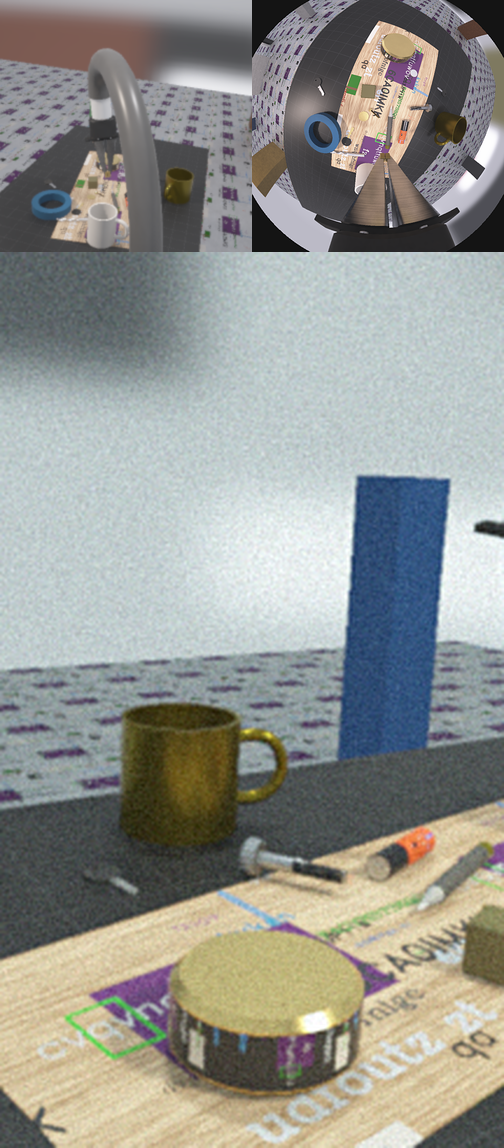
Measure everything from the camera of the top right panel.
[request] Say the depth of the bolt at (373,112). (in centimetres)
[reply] Along the camera's viewing axis, the bolt at (373,112) is 21.5 centimetres out.
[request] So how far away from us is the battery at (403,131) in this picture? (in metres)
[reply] In this image, the depth of the battery at (403,131) is roughly 0.227 metres.
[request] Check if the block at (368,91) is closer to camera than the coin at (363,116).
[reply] Yes.
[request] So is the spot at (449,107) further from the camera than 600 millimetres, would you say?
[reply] No.
